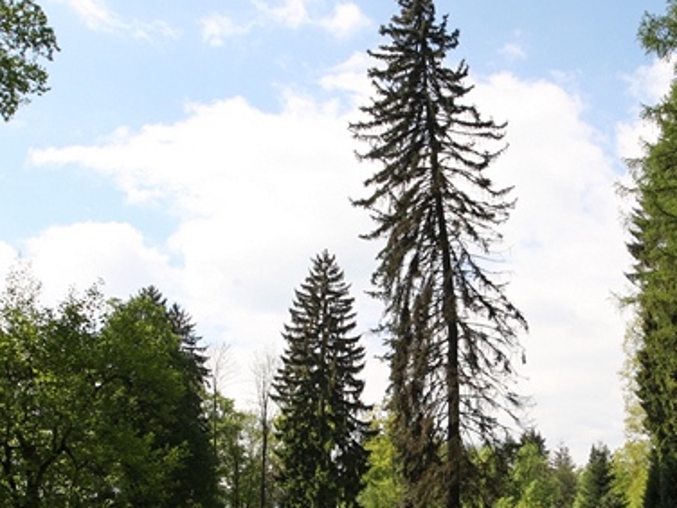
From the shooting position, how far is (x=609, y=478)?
169 ft

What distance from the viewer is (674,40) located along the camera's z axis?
18.3m

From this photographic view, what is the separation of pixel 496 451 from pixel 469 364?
198cm

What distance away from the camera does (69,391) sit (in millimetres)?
15507

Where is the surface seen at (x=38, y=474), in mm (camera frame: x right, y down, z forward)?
(-6748, 4974, 14869)

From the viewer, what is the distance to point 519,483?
44049mm

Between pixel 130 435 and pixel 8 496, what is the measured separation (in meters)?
3.02

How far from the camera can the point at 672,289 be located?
1869 centimetres

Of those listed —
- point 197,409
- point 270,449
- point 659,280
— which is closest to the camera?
point 659,280

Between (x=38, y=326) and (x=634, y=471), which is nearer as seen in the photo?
(x=38, y=326)

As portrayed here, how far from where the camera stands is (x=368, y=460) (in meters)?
37.8

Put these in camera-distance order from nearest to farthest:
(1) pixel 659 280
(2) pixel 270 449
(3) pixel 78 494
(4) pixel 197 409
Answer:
(3) pixel 78 494, (1) pixel 659 280, (4) pixel 197 409, (2) pixel 270 449

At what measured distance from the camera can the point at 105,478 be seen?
15.9 metres

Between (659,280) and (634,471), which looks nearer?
(659,280)

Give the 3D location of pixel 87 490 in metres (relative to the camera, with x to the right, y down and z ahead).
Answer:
(-5.99, 5.65, 15.86)

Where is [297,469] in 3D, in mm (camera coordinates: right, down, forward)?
(-2206, 11501, 36756)

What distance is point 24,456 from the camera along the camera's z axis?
15.1m

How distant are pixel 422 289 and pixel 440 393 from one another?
8.19 feet

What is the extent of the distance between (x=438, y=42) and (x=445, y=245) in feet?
16.5

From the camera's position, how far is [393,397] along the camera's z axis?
16.7 m

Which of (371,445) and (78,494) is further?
(371,445)

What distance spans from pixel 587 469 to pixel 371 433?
23148mm

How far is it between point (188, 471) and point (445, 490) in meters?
19.3
